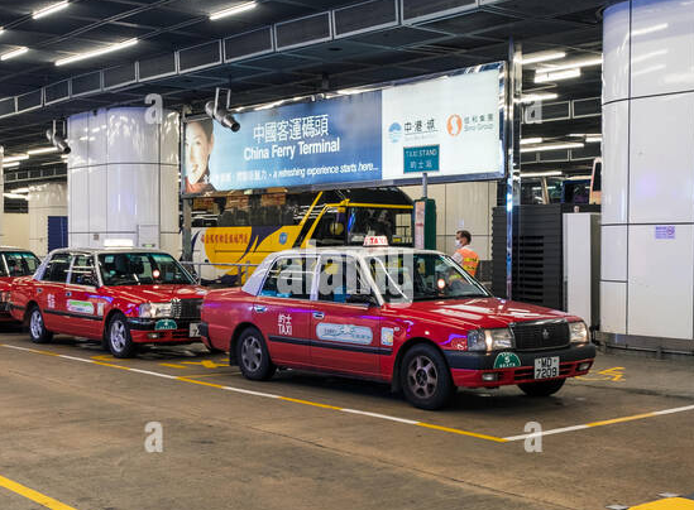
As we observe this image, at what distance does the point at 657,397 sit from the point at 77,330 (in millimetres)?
10110

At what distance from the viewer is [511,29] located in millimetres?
18474

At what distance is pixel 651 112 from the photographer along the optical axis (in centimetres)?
1596

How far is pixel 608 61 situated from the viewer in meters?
16.9

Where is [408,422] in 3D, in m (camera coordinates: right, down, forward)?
(0.64, 1.75, 10.38)

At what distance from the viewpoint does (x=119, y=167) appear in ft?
88.3

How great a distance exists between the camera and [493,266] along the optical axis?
19452mm

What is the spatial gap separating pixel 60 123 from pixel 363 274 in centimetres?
1931

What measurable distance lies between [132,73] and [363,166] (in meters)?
6.89

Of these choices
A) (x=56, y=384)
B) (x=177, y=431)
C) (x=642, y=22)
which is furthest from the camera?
(x=642, y=22)

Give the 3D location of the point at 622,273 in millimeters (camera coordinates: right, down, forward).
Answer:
(4508, 320, 16504)

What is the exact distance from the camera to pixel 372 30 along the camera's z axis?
1890cm

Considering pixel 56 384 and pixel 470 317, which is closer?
pixel 470 317

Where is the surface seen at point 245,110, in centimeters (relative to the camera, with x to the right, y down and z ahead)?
(-237, -334, 2386)

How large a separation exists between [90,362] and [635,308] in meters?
8.79

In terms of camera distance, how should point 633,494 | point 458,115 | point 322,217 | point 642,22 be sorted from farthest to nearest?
1. point 322,217
2. point 458,115
3. point 642,22
4. point 633,494

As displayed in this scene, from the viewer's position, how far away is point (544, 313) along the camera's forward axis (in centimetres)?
1137

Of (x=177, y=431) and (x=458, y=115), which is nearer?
(x=177, y=431)

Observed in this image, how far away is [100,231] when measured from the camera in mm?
27008

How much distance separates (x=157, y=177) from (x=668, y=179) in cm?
1502

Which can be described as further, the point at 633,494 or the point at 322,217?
the point at 322,217

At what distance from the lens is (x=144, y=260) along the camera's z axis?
709 inches

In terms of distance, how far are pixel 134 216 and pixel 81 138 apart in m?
3.44
